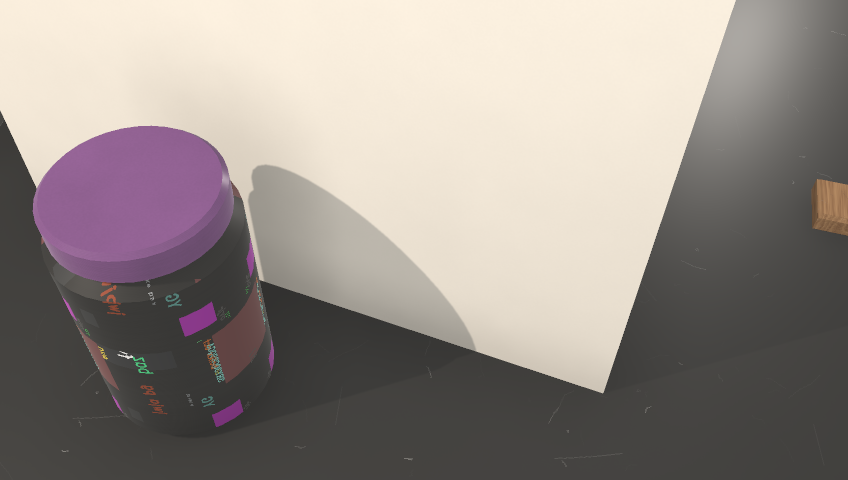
Is the jar at (158, 275) nearer to the point the photo was taken from than the spot at (76, 337)? (Y/N)
Y.
Which of the spot at (103, 212) or the spot at (22, 308) is the shorter distance from the camera?
spot at (103, 212)
What's the z-distance of the spot at (629, 141) from the camera? Give it in centimeters.
26.9
the depth at the spot at (574, 181)? Give it in centimeters.
28.9
Depth to the spot at (125, 332), please. Give it in centimeters.
29.4
distance from the spot at (574, 181) to the jar at (158, 275)? Give it in centimeters.
14.5
Based on this photo, what's the distance between the spot at (629, 141) and the spot at (76, 337)? Give it in centimeters.
26.8
